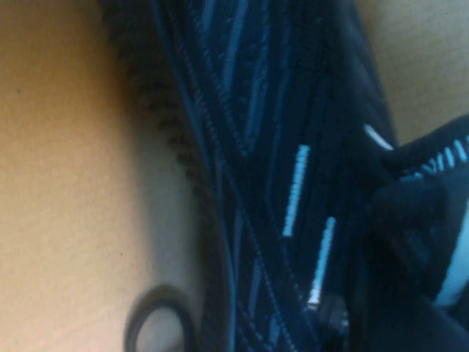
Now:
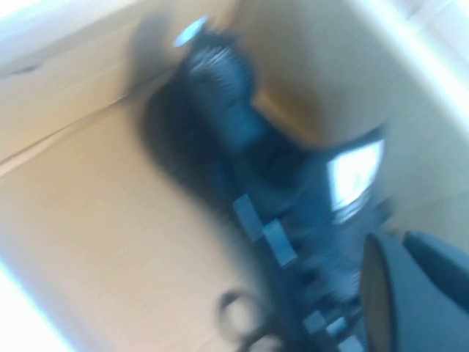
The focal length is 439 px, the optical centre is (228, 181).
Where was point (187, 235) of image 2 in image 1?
[72, 209]
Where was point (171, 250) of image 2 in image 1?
[33, 226]
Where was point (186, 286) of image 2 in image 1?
[40, 295]
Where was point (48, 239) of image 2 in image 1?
out of view
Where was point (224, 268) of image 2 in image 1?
[116, 279]
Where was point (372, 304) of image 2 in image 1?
on the gripper
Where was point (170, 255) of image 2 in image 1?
[29, 234]
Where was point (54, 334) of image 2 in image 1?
out of view
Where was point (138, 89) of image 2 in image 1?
out of view
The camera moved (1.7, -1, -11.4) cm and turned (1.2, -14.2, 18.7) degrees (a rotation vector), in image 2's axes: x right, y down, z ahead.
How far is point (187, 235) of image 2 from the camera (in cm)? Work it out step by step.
Match in image 1: (72, 209)
Lens distortion: small
With the camera's turn undone = (72, 209) rotated by (-1.2, 14.2, -18.7) degrees = (202, 246)
Shift in x = 202 - 187 = 15 px
Pixels from centre = 202 - 228 = -26 px
Depth = (focal length · move right - pixels from centre · move ahead) / shift = (439 · 1.7 - (-26) · (-11.4)) / 15 = (746.3 - 296.4) / 15 = 449.9 / 15 = 30.0 cm
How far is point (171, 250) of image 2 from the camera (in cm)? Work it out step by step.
Match in image 1: (33, 226)
Lens distortion: small
With the camera's turn undone = (33, 226) rotated by (-1.2, 14.2, -18.7) degrees = (174, 271)
Shift in y = 271 - 250 = 21 px
Pixels from centre = 271 - 181 = 90 px
Depth = (focal length · move down - pixels from centre · move ahead) / shift = (439 · (-1) - 90 · (-11.4)) / 21 = (-439 - (-1026)) / 21 = 587 / 21 = 28.0 cm
